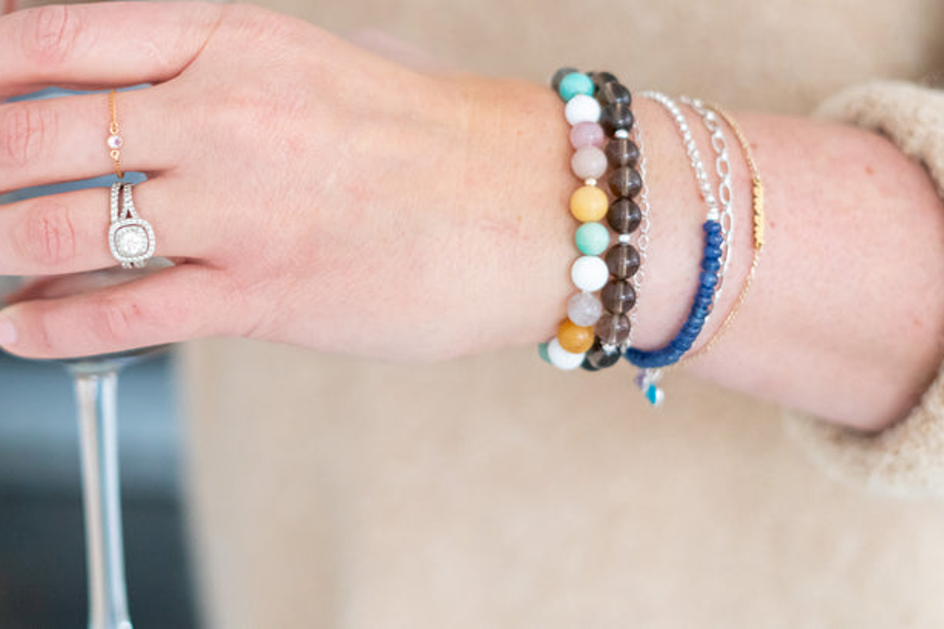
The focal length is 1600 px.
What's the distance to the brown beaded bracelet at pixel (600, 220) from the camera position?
Its depth is about 34.6 cm.

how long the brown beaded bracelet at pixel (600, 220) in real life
It comes to about 6.4 cm.

